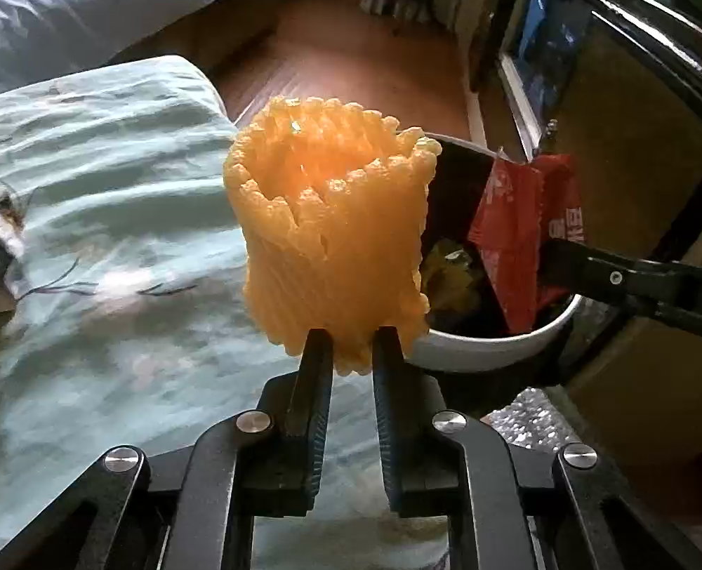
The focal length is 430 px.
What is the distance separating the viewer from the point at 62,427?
134mm

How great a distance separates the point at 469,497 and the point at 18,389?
0.17 meters

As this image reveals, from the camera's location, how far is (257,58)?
4.761 feet

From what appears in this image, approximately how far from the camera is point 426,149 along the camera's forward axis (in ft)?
0.33

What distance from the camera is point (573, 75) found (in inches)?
19.91

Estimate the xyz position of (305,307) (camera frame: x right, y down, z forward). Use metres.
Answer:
(-0.011, 0.006, 0.107)

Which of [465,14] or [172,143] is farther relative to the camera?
[465,14]

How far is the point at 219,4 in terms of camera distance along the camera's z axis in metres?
1.03

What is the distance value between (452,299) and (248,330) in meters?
0.20

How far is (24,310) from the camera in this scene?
157mm

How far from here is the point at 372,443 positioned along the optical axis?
0.16 metres

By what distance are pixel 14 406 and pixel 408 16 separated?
2495 mm

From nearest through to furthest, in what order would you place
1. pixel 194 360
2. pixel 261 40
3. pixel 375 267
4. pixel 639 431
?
pixel 375 267
pixel 194 360
pixel 639 431
pixel 261 40

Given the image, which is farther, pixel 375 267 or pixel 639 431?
pixel 639 431

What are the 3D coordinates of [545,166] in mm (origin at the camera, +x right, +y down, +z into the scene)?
(85, -50, 171)

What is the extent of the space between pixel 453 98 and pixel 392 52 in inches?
17.21

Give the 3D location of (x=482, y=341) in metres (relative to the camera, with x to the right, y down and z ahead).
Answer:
(0.065, 0.029, 0.209)

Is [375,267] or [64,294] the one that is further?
[64,294]

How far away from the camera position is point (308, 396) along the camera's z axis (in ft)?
0.30

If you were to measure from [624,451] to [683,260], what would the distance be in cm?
27.7

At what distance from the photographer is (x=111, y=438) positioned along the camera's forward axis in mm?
138

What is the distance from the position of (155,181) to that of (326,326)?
0.559 ft

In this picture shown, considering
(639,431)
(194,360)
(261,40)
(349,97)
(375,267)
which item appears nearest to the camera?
(375,267)
